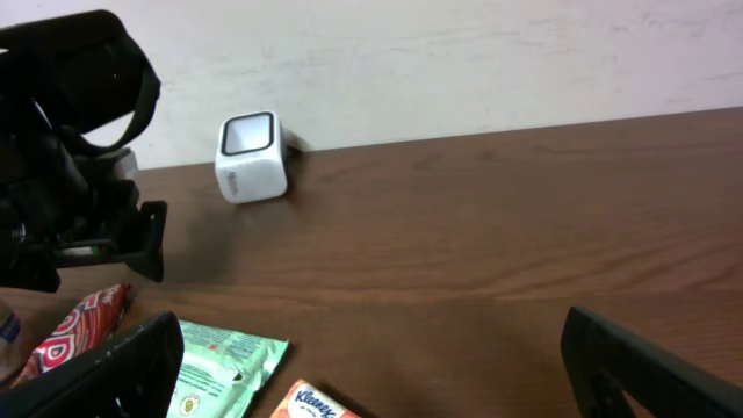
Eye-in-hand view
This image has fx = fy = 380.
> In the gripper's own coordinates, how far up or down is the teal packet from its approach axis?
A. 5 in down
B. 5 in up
A.
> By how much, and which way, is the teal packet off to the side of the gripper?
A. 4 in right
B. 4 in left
B.
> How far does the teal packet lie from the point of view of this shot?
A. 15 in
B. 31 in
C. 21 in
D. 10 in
D.
